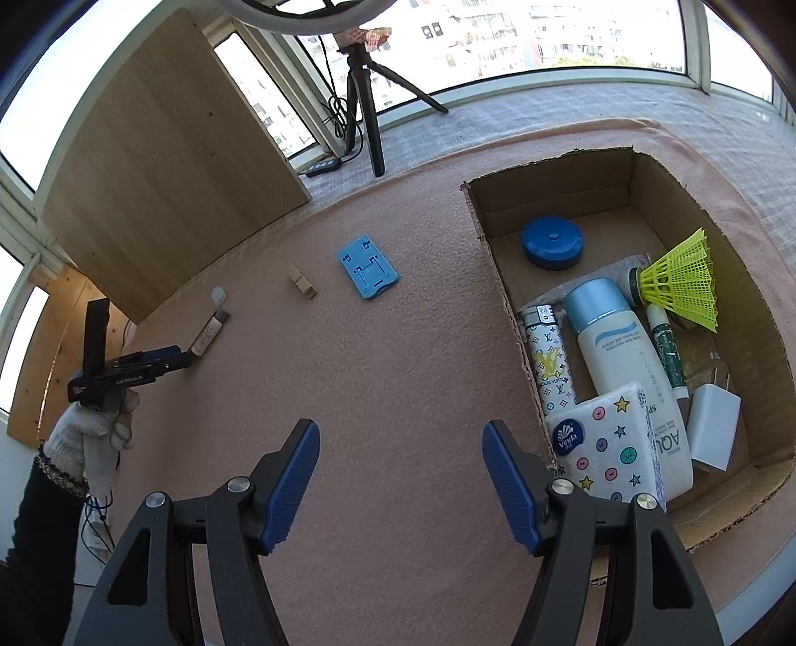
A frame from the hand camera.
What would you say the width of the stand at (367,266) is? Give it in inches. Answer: Close to 1.5 in.
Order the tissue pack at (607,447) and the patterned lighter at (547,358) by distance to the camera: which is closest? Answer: That would be the tissue pack.
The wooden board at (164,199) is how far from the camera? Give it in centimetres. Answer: I'd say 34.2 cm.
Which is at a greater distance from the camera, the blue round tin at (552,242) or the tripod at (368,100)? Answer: The tripod is further.
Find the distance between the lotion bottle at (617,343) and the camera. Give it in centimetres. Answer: 14.0 cm, roughly.
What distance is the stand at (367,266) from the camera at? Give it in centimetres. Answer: Estimated at 27.9 cm.
